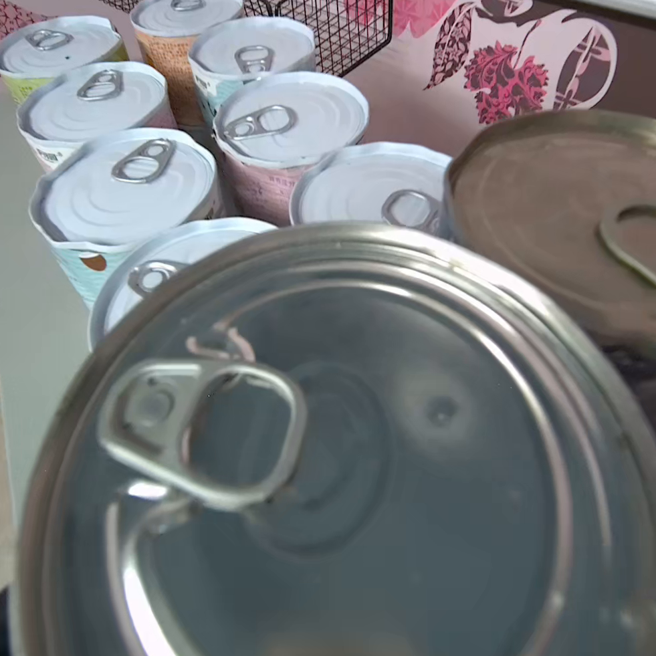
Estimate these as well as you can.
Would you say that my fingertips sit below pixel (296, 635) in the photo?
No.
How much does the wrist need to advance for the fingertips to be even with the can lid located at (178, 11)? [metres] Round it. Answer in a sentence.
The gripper's remaining advance to be level with the can lid located at (178, 11) is 0.29 m.
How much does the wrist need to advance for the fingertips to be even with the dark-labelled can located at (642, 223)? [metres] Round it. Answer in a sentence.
The gripper's remaining advance to be level with the dark-labelled can located at (642, 223) is 0.03 m.
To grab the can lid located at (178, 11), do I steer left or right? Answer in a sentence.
To reach the can lid located at (178, 11), the hand has to go left.
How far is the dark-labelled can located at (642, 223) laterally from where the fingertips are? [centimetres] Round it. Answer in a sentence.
Measured left/right from the fingertips, the dark-labelled can located at (642, 223) sits 7 cm to the right.
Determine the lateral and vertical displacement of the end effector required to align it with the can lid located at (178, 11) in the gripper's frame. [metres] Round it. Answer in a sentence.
Aligning the claw with the can lid located at (178, 11) in the end effector's frame takes 0.09 m to the left and 0.10 m up.
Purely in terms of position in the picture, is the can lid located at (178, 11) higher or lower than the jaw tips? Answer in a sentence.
The can lid located at (178, 11) is higher in the picture.
